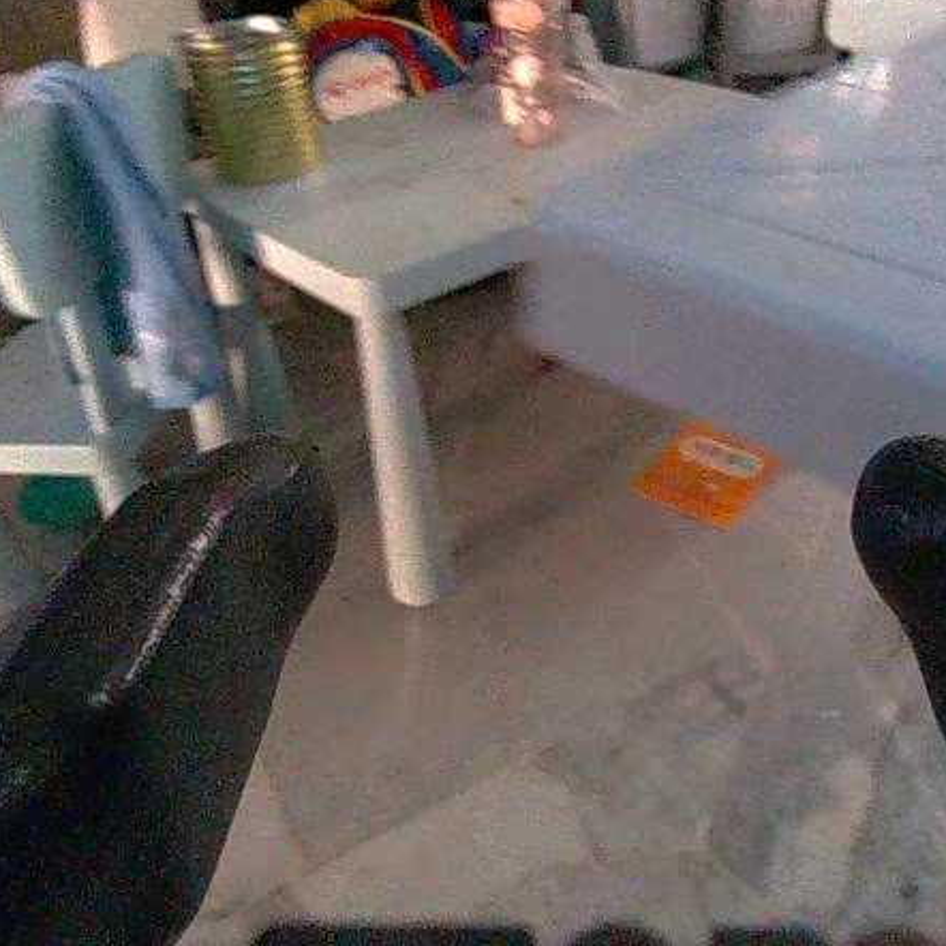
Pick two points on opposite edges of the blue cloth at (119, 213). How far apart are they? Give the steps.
Physical size ≈ 34.5 cm
Edges: (60, 63), (194, 401)
Size in the image = √((194 - 60)² + (401 - 63)²) = 364 px
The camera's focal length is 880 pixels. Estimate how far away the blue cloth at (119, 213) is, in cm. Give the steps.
Distance = focal length × physical size / size in the image = 880 × 34.5 / 364 = 83.4 cm
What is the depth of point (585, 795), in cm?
90.8
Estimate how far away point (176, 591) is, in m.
0.067
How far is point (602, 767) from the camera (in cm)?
93.4
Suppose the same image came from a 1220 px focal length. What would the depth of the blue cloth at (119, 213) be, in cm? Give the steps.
Distance = focal length × physical size / size in the image = 1220 × 34.5 / 364 = 115.6 cm
